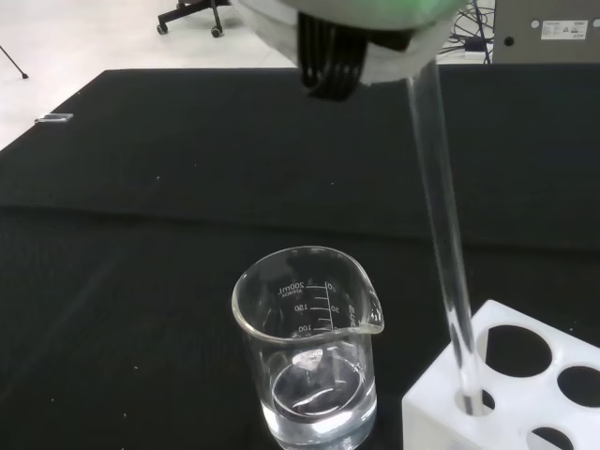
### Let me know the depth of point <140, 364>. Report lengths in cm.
About 38 cm from the camera.

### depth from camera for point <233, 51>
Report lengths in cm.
Looks like 284 cm.

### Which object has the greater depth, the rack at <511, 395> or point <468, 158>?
Point <468, 158>.

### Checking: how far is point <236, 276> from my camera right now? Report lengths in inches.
Roughly 17 in.

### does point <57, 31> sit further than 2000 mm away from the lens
yes

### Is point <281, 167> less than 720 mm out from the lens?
yes

